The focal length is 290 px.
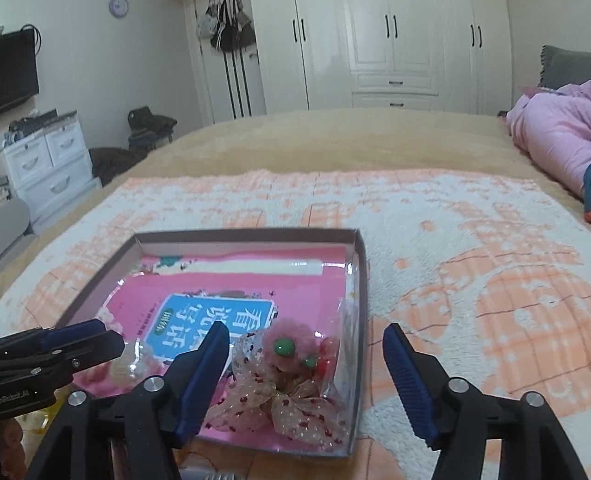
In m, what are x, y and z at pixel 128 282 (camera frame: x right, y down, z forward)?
(-0.218, 0.052, 0.322)

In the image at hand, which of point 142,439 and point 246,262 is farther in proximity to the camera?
point 246,262

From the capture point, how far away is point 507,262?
25.9 cm

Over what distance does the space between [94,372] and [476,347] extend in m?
0.336

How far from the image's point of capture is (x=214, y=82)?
2892 mm

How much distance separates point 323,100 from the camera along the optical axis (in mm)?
2342

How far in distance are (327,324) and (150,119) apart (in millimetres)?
2440

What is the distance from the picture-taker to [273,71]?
2267 mm

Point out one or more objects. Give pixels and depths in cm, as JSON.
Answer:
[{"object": "orange-and-white blanket", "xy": [494, 276], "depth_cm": 24.6}]

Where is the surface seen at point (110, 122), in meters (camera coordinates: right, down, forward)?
(-1.494, -0.964, 1.795)

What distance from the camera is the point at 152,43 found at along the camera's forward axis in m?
2.065

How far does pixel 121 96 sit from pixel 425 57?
261.2cm

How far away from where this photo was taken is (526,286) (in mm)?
225

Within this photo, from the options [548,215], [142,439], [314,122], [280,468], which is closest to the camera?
[142,439]

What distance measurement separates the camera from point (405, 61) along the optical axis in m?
1.990

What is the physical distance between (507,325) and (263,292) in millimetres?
240

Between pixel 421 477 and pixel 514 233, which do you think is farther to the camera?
pixel 514 233

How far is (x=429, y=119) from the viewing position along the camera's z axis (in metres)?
1.087
